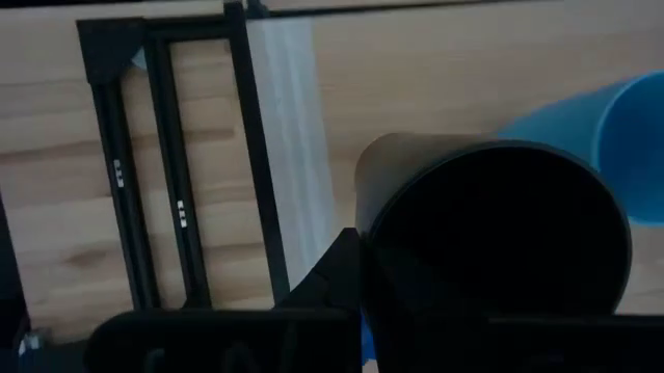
In terms of distance from the camera, does the surface at (117, 17) exceed the blue cup near (596, 120)? Return JSON.
=> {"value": true}
At what distance from the camera does the surface at (361, 103) appear in millimetres? Return JSON.
=> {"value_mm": 248}
Could you figure out which of the surface at (640, 275) and the surface at (355, 100) is farther away? Return JSON.
=> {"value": "surface at (640, 275)"}
Which sits closer to the camera, the surface at (30, 64) or the surface at (342, 181), in this frame? Return JSON.
=> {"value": "surface at (342, 181)"}
How far away from the viewer does the surface at (504, 33) sit in millimetres? Return JSON.
=> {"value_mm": 260}
Report the point-to-point distance between the blue cup near (596, 120) and the surface at (30, 64). Give it in millimetres. Return JSON.
=> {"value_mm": 476}
